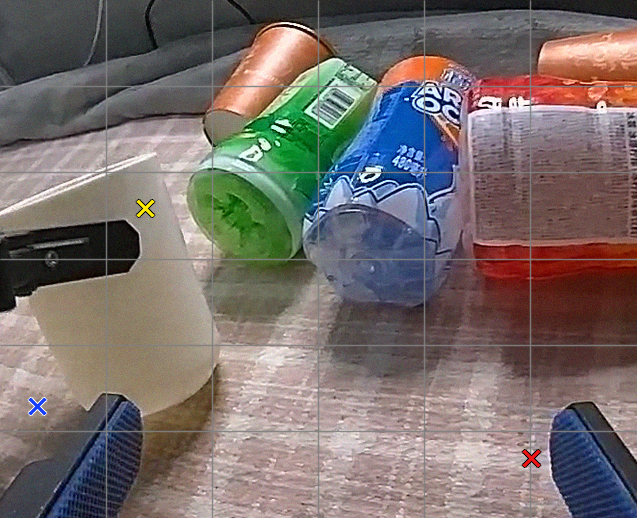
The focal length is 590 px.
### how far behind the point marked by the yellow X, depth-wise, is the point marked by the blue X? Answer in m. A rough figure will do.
0.07m.

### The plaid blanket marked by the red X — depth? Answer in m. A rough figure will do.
0.19m.

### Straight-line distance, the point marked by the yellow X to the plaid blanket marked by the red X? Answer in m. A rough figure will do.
0.16m.

